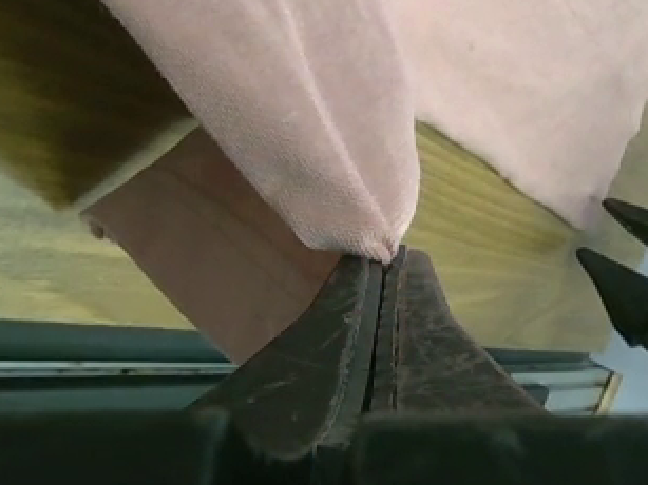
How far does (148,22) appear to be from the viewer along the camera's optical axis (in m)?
0.175

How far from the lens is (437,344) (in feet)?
0.318

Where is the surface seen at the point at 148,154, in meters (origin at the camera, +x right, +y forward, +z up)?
(-0.056, 0.275, 0.029)

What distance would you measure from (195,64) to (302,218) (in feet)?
0.135

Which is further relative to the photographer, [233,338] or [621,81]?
[621,81]

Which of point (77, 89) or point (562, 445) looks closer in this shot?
point (562, 445)

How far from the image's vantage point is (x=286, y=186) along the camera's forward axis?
16.8cm

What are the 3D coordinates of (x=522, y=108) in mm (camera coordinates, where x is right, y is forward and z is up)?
(116, 470, 78)

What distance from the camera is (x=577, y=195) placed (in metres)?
0.593

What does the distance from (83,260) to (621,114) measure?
454mm

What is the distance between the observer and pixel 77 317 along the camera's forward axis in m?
0.282

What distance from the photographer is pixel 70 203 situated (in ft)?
0.853

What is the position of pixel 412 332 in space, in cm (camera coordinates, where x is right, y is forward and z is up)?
(1.1, 10.1, -1.1)

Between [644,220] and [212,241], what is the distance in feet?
1.484

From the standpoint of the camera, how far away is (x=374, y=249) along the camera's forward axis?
139mm

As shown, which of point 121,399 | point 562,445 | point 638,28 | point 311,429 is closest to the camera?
point 562,445

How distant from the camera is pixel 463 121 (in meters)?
0.420

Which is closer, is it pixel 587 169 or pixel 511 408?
pixel 511 408

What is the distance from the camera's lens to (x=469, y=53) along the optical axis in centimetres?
40.0

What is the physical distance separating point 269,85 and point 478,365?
10.2cm

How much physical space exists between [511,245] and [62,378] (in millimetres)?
333

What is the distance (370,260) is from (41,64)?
0.140 meters

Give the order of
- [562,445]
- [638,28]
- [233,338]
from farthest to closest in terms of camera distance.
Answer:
[638,28], [233,338], [562,445]
